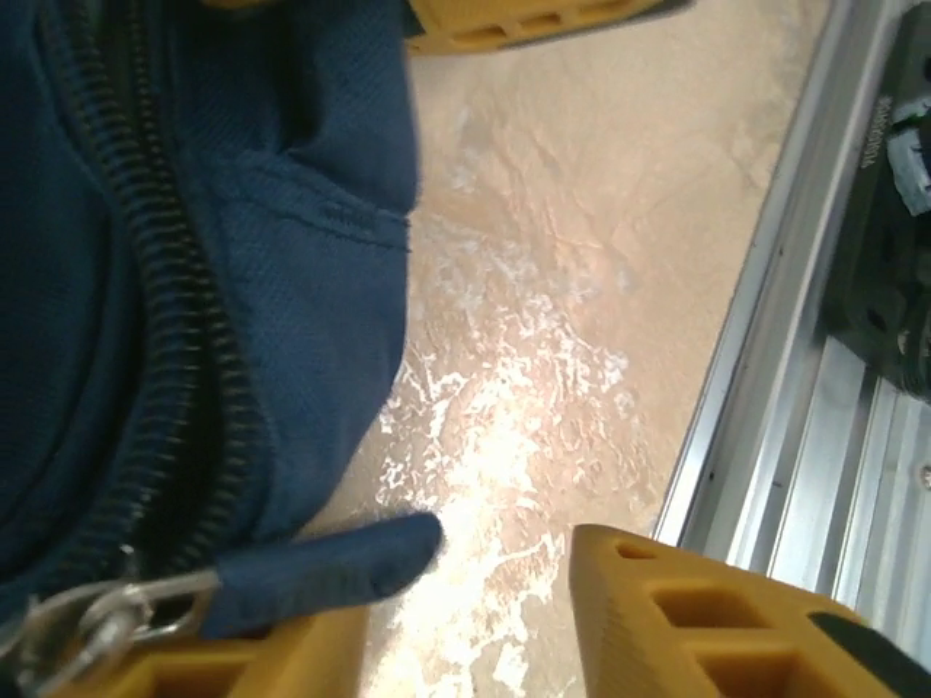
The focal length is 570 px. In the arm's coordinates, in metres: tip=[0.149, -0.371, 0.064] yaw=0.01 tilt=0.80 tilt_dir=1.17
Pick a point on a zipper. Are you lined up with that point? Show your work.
Zipper: pixel (179, 493)
Going straight down, the gripper lands at: (391, 540)
Error right in the image ≈ -0.044 m
Error up in the image ≈ 0.010 m
Image right, in the arm's axes = (cos(yaw), sin(yaw)) = (cos(0.01), sin(0.01)) = (1.000, 0.010)
Image up, in the arm's axes = (-sin(yaw), cos(yaw)) = (-0.010, 1.000)
Move = error right · image right + error up · image up = -0.044 · (1.000, 0.010) + 0.010 · (-0.010, 1.000) = (-0.044, 0.010) m
Target = tip + move = (0.149, -0.371) + (-0.044, 0.010) = (0.105, -0.361) m
Length of the move = √((-0.044)² + 0.010²) = 0.045 m
Lined up (within 0.02 m)? 0.045 ≥ 0.02, so no
